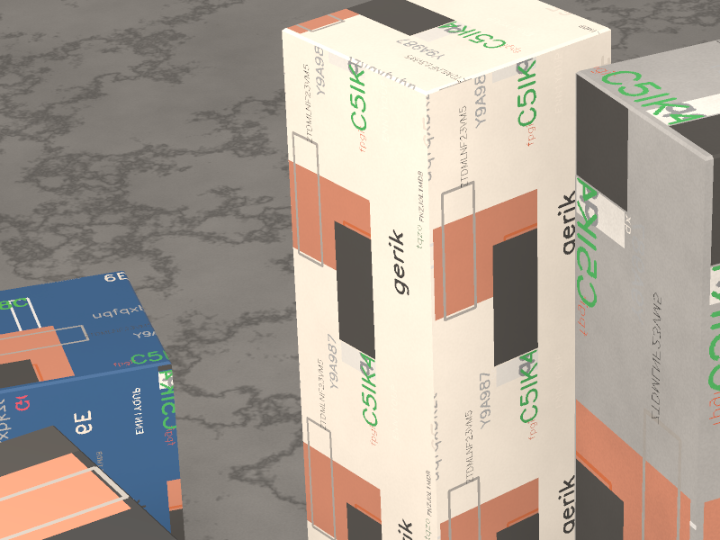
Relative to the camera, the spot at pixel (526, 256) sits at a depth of 0.820 m.
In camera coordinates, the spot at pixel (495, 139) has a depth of 0.794 m.
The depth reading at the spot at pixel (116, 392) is 0.896 m.
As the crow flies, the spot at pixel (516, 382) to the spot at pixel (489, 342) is 0.021 m.
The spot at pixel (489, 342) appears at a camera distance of 0.823 m.
